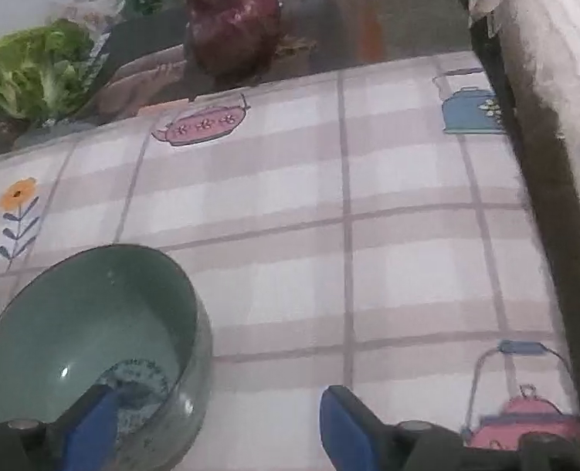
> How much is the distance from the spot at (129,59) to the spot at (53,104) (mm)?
117 millimeters
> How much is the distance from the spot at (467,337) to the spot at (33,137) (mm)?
511 millimeters
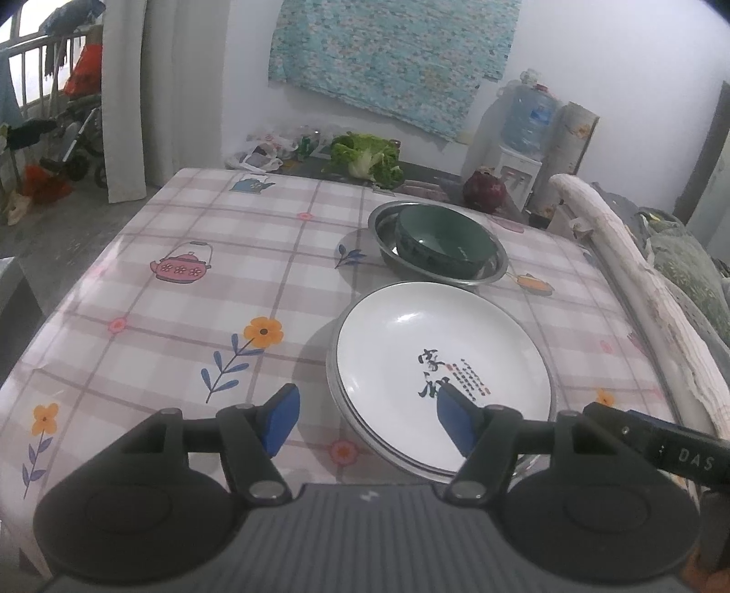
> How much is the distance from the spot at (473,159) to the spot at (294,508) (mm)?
2228 millimeters
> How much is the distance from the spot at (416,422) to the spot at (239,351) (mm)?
155 millimeters
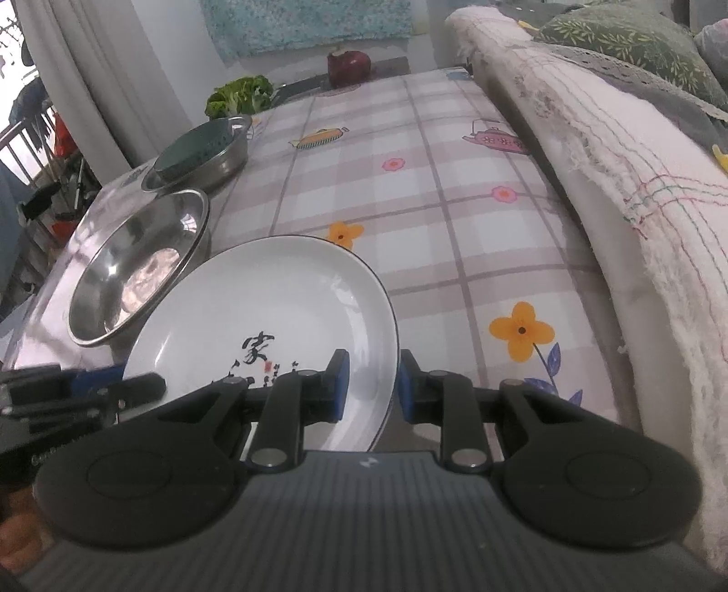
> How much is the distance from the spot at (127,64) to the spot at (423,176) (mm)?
1897 millimeters
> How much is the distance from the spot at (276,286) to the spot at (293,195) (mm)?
141 millimeters
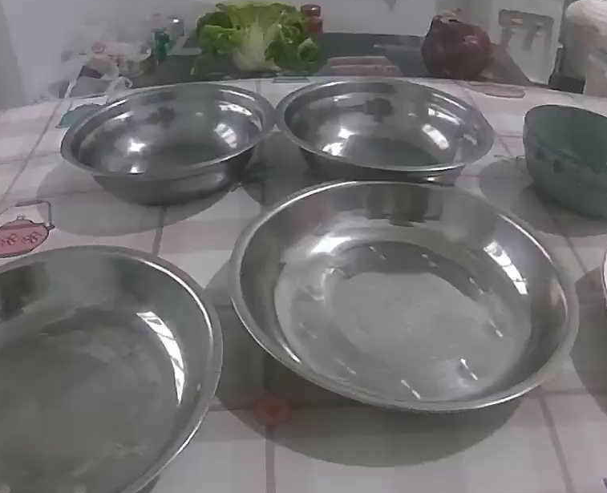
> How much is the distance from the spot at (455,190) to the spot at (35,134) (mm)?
418 millimeters
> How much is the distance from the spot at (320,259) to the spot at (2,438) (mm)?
217 millimeters
